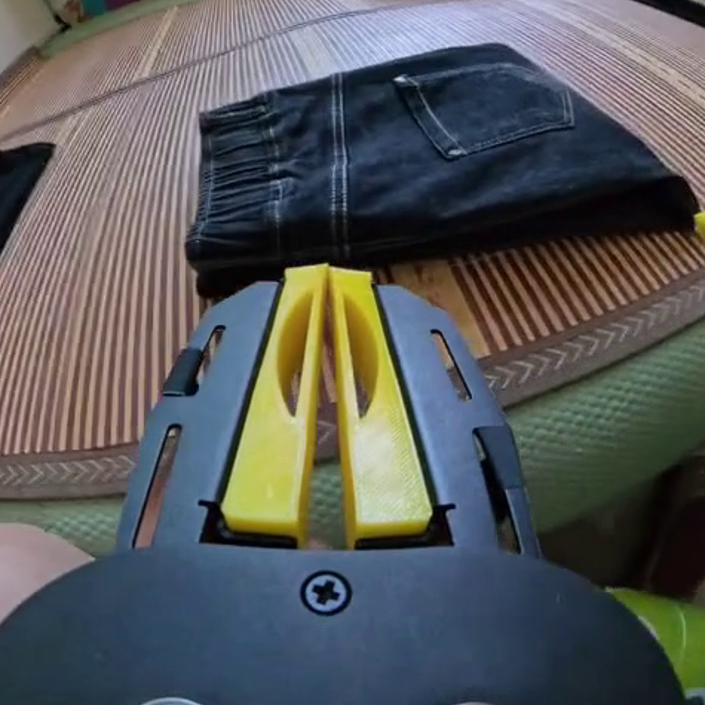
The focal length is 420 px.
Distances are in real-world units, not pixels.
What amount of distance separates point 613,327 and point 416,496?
269mm

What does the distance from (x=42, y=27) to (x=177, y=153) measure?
1654 millimetres

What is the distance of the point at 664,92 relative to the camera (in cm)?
38.1

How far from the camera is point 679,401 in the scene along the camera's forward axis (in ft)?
0.891

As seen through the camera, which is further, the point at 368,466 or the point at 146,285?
the point at 146,285

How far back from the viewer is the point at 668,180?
0.259m

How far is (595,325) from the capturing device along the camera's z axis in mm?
272

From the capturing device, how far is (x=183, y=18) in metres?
0.893

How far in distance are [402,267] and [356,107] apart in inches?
7.14

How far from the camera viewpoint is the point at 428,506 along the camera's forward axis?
2.80 inches

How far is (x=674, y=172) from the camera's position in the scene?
261 millimetres

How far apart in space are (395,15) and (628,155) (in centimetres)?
58.9

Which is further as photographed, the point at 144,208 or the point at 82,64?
the point at 82,64

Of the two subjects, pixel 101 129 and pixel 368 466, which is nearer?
pixel 368 466

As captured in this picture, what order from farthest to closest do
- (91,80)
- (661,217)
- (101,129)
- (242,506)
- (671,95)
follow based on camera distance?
(91,80) > (101,129) > (671,95) > (661,217) > (242,506)

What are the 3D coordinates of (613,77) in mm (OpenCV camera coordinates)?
(360, -340, 410)

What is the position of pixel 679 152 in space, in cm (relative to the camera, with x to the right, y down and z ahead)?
(35.2, -18.9, 32.7)

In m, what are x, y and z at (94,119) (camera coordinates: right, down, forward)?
(-0.458, -0.397, 0.563)

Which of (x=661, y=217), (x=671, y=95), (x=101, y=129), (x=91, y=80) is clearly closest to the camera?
(x=661, y=217)

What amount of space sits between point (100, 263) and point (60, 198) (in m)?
0.197

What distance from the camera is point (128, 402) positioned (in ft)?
0.898

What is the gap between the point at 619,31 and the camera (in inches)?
19.19
